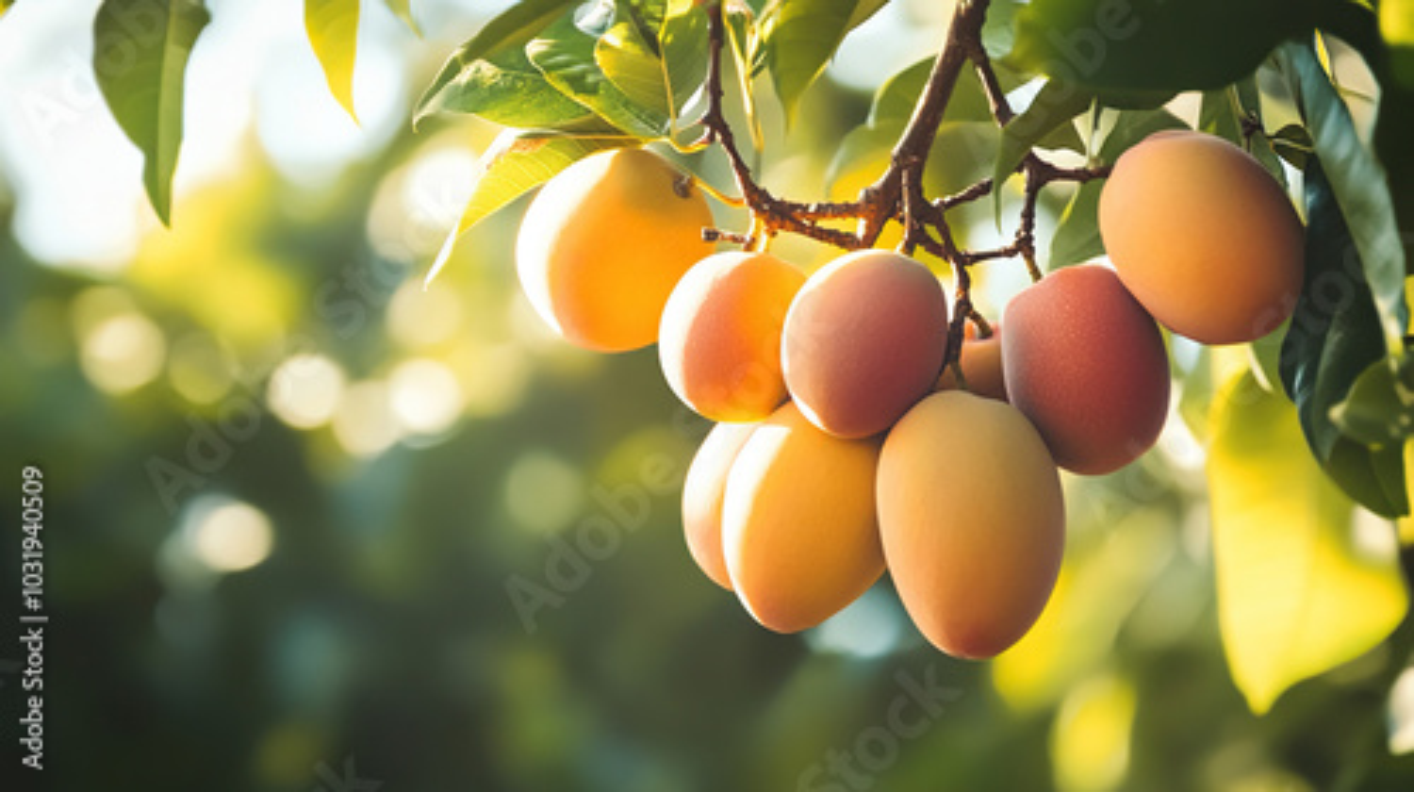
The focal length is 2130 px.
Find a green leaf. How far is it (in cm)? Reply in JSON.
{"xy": [518, 173], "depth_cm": 91.9}
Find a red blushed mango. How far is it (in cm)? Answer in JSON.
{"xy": [971, 521], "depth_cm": 78.8}
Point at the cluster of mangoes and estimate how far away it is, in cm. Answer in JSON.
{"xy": [886, 394], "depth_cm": 81.1}
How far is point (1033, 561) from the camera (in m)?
0.797
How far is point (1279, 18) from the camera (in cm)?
73.7
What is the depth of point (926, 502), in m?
0.787
